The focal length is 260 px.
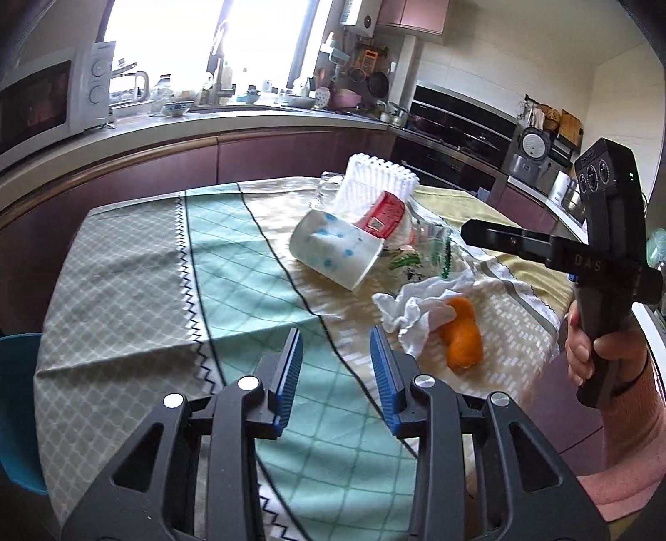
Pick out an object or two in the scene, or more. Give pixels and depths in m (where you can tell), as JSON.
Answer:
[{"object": "desk", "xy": [125, 291], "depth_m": 0.167}, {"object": "teal bin", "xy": [19, 412]}]

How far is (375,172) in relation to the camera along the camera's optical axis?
0.258 m

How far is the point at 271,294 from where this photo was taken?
0.699ft

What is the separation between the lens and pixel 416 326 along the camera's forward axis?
181mm

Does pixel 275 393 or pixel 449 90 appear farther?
pixel 449 90

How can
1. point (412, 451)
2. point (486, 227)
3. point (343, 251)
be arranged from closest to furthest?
point (412, 451) → point (486, 227) → point (343, 251)

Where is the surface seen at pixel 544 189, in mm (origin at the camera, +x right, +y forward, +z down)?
(1656, 1453, -626)

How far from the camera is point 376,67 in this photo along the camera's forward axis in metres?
1.721

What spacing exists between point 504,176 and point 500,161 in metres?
0.202

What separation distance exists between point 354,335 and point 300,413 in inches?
3.10

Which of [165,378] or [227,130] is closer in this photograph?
[165,378]

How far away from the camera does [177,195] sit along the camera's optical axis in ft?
0.994

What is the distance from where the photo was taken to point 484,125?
5.071 feet

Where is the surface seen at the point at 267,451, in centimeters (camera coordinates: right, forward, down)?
(-3.8, 11.3, 10.2)

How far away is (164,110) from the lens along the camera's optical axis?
1.659ft

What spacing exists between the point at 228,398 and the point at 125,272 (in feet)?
0.673

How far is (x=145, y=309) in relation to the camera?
162 mm

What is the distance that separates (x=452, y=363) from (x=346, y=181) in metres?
0.208
